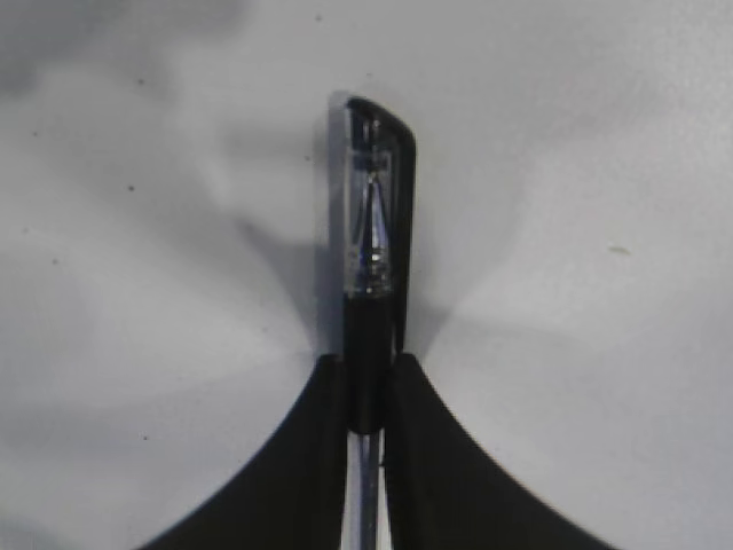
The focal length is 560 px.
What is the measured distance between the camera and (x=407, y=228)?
4.21 inches

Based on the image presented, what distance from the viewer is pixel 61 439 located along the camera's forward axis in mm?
139

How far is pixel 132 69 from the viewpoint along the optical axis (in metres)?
0.105

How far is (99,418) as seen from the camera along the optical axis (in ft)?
0.446

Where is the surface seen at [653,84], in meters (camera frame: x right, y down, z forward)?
(0.049, -0.029, 0.099)

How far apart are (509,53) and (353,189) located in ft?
0.119

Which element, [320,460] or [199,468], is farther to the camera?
[199,468]

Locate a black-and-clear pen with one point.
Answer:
[373,229]

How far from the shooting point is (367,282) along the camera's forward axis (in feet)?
0.348

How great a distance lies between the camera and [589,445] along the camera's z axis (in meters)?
0.127

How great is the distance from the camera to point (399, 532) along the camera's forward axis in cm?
9.1

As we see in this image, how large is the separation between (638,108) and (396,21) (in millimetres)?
45

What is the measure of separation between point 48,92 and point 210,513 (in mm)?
85

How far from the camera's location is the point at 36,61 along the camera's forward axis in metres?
0.106

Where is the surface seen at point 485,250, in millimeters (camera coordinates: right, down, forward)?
(23, 0, 112)

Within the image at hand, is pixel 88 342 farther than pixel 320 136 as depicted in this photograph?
Yes

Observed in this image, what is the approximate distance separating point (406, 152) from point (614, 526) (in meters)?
0.104

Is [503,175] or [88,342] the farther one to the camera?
[88,342]
